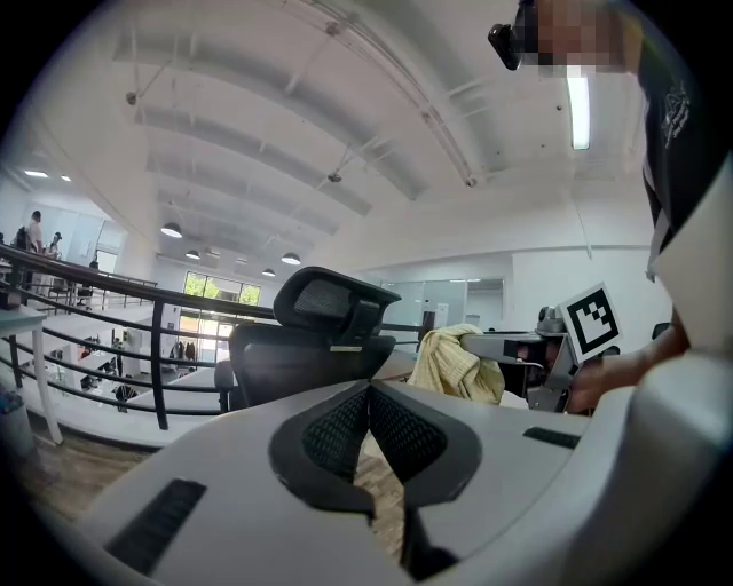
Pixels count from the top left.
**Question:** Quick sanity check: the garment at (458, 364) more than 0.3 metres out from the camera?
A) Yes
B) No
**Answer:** B

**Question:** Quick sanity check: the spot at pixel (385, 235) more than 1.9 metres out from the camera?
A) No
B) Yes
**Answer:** B

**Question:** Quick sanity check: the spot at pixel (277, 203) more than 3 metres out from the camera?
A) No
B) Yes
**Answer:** B

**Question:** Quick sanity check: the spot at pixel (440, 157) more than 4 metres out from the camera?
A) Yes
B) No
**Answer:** B

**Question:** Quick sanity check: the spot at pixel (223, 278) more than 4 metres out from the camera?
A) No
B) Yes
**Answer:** B

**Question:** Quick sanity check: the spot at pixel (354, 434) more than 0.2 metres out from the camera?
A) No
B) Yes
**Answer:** A

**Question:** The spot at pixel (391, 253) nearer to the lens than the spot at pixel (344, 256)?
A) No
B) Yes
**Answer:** B

